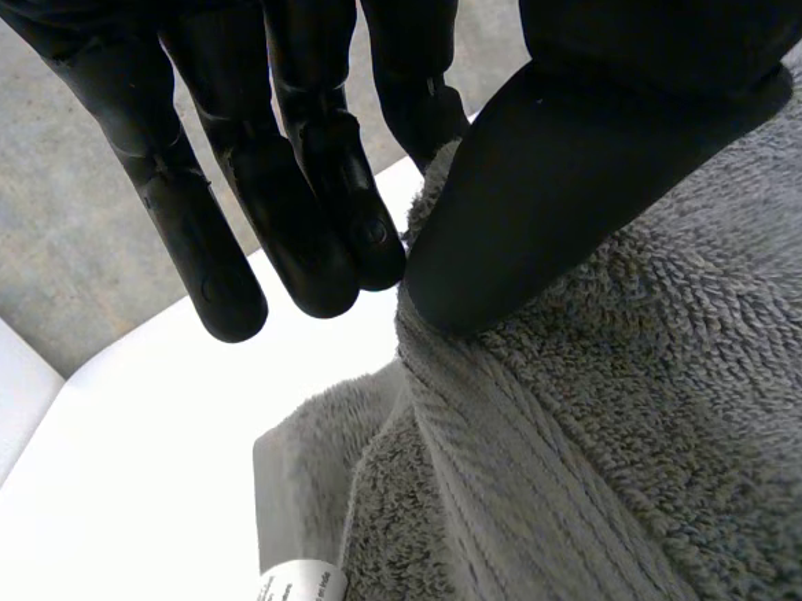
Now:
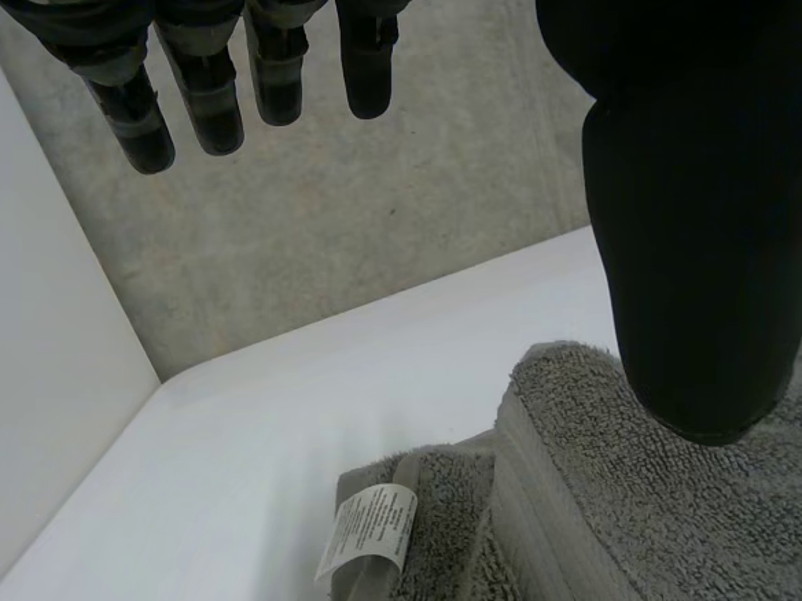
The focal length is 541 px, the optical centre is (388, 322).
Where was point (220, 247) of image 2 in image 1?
[85, 214]
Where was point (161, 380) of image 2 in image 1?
[64, 377]
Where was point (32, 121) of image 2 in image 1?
out of view
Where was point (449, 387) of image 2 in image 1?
[366, 309]
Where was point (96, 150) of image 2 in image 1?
out of view
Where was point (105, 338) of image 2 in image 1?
out of view
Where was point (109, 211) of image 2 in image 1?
out of view
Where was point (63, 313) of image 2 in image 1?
out of view
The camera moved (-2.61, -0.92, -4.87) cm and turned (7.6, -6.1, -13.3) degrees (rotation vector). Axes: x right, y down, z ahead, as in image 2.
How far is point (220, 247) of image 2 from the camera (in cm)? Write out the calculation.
Same point in image 1: (85, 214)
Lens distortion: small
With the camera's turn undone = (85, 214) rotated by (-7.6, 6.1, 13.3) degrees = (184, 235)
Parallax in x = 184 − 220 = -36 px
Pixels from centre = 184 − 388 = -204 px
Depth = (focal length × move right − pixels from centre × move ahead) ÷ parallax = (541 × (-2.61) − (-204) × (-4.87)) ÷ (-36) = (-1412.01 − 993.48) ÷ (-36) = -2405.49 ÷ (-36) = 66.8 cm
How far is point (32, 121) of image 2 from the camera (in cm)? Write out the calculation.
Same point in image 1: out of view, so can't triangulate
Depth ≈ 61.0 cm
